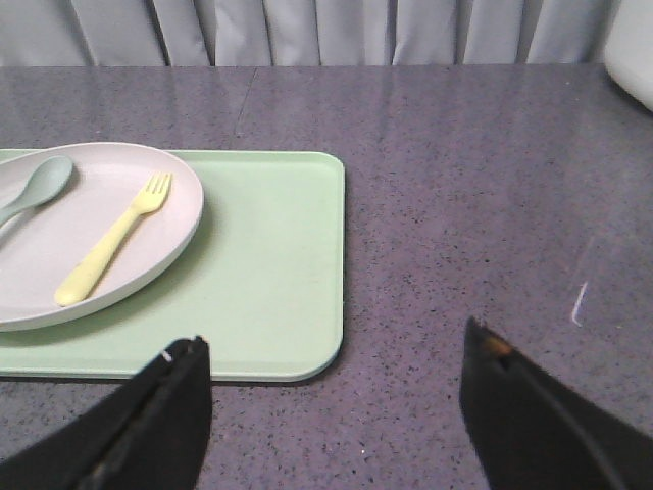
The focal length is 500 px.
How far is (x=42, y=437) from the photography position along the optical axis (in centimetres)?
28.9

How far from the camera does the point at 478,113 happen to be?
583 millimetres

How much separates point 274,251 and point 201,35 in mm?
442

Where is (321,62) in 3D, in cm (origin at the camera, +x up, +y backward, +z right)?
(24.1, -71.4, -0.2)

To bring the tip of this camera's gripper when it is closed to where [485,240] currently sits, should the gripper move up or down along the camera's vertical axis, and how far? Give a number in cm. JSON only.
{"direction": "up", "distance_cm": 2.6}

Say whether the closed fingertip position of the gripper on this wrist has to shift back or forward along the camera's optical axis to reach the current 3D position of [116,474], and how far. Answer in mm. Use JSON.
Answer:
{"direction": "back", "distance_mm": 45}

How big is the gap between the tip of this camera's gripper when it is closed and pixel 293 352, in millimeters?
217

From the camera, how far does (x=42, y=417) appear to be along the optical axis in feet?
0.981

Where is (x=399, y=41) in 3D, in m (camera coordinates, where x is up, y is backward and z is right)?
(0.258, -0.681, 0.103)

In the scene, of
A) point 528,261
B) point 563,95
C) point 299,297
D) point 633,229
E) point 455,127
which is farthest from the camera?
point 563,95

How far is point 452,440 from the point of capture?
281 millimetres

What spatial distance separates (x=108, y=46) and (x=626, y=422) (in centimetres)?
73.6

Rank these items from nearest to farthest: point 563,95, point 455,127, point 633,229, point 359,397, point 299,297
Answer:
point 359,397 < point 299,297 < point 633,229 < point 455,127 < point 563,95

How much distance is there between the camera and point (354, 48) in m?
0.698

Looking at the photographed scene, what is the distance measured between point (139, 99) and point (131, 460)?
62.3 cm

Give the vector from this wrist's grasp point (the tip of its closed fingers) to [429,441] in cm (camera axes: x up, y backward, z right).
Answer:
(-8.4, -16.5, 5.6)

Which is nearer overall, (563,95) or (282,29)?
(563,95)

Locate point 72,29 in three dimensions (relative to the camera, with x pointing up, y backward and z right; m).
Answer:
(0.282, -0.702, -0.346)

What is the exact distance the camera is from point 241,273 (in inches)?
15.19

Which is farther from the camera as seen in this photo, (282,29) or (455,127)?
(282,29)

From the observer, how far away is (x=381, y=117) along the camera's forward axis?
0.582 meters

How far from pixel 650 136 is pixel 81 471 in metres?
0.616

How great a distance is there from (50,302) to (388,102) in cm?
42.5

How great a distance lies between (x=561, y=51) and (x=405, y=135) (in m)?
0.302

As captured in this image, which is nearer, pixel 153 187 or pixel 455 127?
pixel 153 187

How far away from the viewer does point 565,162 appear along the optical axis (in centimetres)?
49.8

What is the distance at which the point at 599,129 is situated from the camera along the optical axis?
0.549 m
